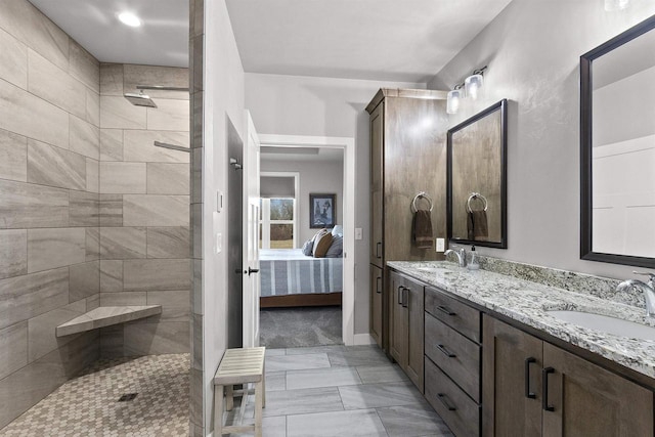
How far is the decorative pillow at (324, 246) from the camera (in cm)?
461.3
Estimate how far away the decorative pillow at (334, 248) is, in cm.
458.2
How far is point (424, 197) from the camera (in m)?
2.873
